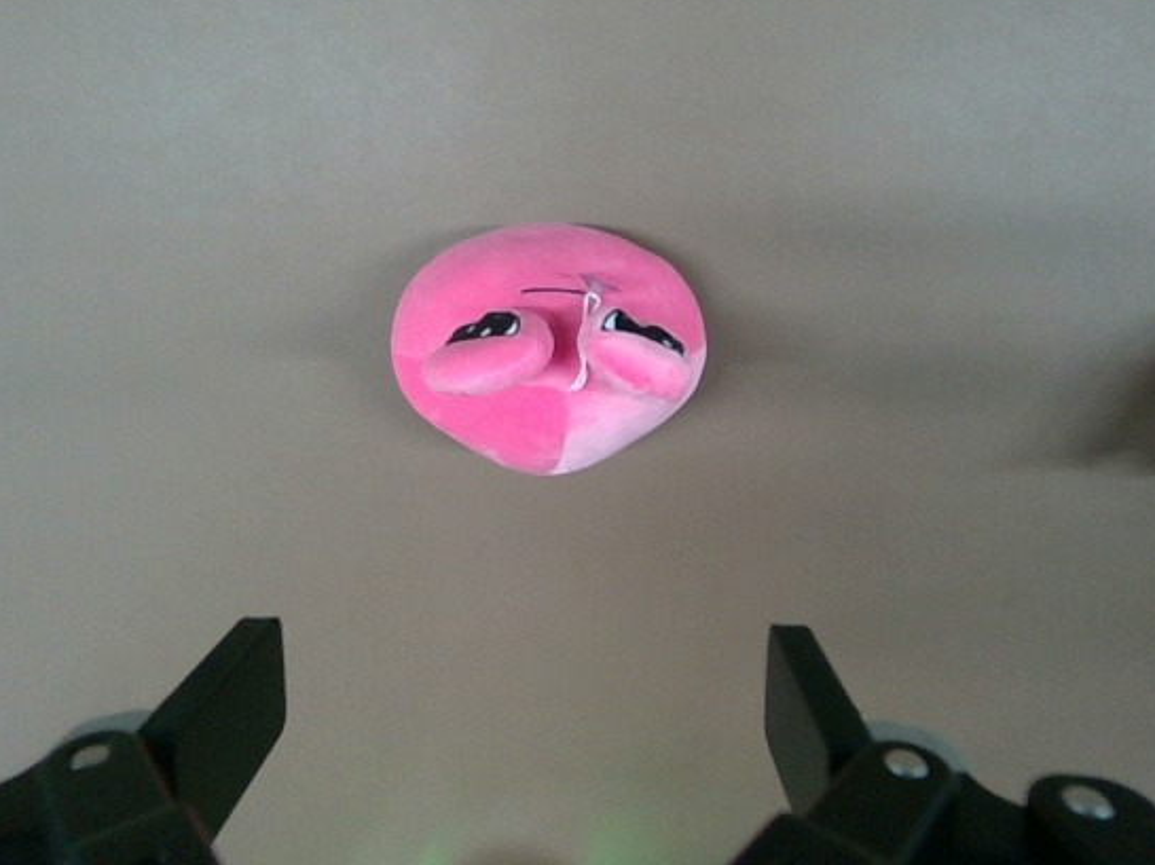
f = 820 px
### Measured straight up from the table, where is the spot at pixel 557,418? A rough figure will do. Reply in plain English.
It's 5 inches up.

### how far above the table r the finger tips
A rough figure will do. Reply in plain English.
The tips are 16 inches up.

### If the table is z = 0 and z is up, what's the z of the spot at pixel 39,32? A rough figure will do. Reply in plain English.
It's 0 inches up.

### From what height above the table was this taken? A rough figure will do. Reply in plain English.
It's 22 inches up.

